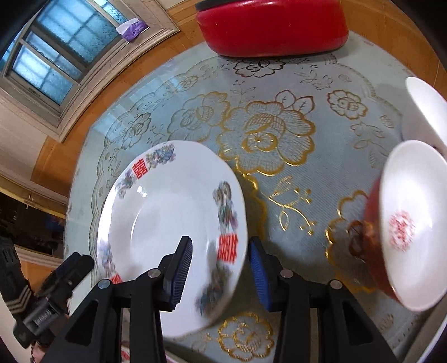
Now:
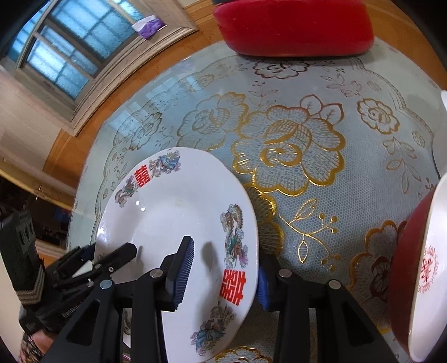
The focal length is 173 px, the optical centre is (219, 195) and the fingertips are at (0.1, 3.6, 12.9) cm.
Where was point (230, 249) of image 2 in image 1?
[223, 218]
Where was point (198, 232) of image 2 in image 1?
[193, 213]
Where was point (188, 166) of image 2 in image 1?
[182, 156]
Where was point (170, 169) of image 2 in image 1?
[166, 160]
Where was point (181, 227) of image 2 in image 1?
[178, 212]
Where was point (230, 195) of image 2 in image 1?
[220, 176]
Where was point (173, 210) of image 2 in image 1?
[170, 196]
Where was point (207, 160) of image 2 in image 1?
[198, 149]
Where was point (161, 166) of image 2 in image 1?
[158, 158]
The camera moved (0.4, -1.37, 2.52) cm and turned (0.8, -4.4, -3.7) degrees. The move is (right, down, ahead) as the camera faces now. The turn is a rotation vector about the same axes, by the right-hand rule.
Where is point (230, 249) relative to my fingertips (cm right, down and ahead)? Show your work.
Same point in image 1: (223, 218)
Lens distortion: small
Without the rotation = (223, 218) rotated by (-0.8, 4.4, 3.7) degrees = (235, 221)
Parallax in y = 221 − 249 = -28 px
Pixels from centre = 221 − 195 = 26 px
Depth = (focal length × move down − pixels from centre × move ahead) ÷ parallax = (173 × (-1.37) − 26 × 2.52) ÷ (-28) = (-237.01 − 65.52) ÷ (-28) = -302.53 ÷ (-28) = 10.8 cm
Right of the camera ≈ 0.7 cm
Down from the camera ≈ 3.6 cm
Offset = (right, down, depth) − fingertips = (0.7, 3.6, 10.8) − (0.1, 3.6, 12.9) = (0.6, 0.0, -2.1) cm
Between the fingers? yes
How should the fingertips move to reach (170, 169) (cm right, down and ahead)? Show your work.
Same point in image 1: (166, 160)
Lens distortion: too large to triangulate
Estimated depth ≈ 15.5 cm
Right of the camera ≈ -4.6 cm
Down from the camera ≈ -2.4 cm
Offset = (right, down, depth) − fingertips = (-4.6, -2.4, 15.5) − (0.1, 3.6, 12.9) = (-4.7, -6.0, 2.6) cm
Between the fingers? no
